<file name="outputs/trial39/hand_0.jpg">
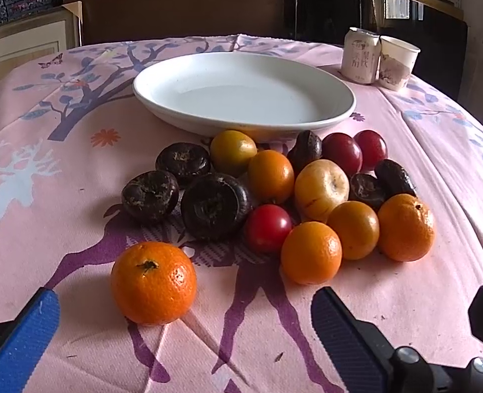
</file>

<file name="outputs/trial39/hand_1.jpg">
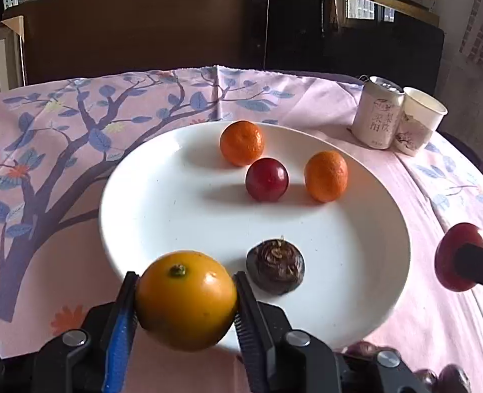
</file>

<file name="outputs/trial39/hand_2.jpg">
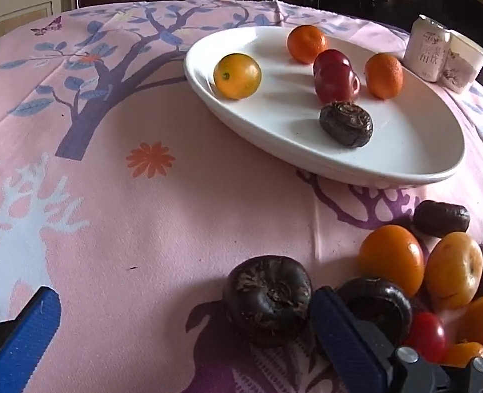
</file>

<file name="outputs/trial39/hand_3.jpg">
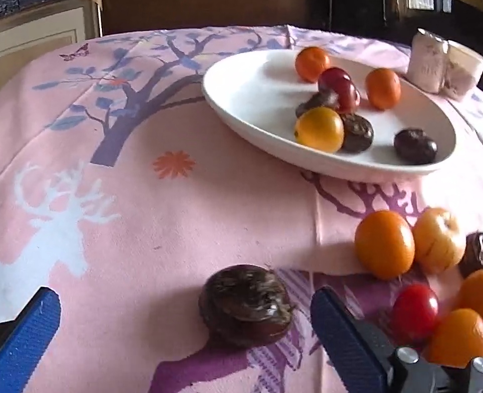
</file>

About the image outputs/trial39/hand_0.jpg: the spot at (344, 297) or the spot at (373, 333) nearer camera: The spot at (373, 333)
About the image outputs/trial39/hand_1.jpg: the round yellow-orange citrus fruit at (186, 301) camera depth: 10 centimeters
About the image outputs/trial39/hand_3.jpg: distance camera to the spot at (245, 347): 14 centimeters
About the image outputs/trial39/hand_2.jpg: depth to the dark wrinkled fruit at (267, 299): 12 centimeters
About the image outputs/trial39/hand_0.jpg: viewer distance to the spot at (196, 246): 20 centimeters
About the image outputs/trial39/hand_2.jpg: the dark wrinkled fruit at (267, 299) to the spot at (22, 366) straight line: 10 centimeters
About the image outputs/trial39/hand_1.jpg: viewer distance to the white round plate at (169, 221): 25 centimeters
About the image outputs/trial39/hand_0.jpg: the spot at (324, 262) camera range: 16 centimeters
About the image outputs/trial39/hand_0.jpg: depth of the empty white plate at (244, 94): 37 centimeters
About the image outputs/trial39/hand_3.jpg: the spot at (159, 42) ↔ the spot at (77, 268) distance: 44 centimeters
